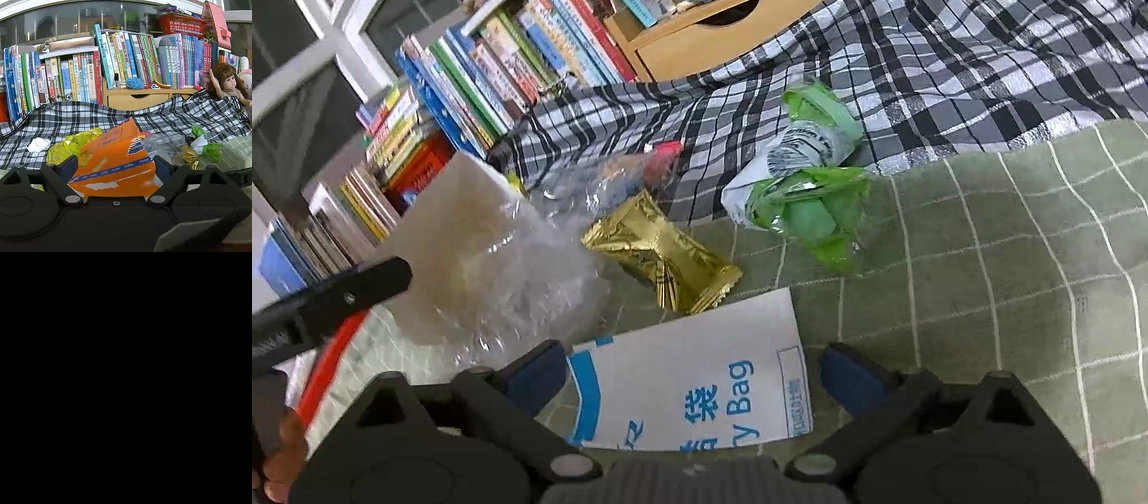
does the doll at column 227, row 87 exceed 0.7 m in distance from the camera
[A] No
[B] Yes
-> A
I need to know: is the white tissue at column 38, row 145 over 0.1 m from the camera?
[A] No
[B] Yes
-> B
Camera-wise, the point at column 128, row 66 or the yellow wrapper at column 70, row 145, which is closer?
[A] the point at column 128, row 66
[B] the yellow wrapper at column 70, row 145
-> B
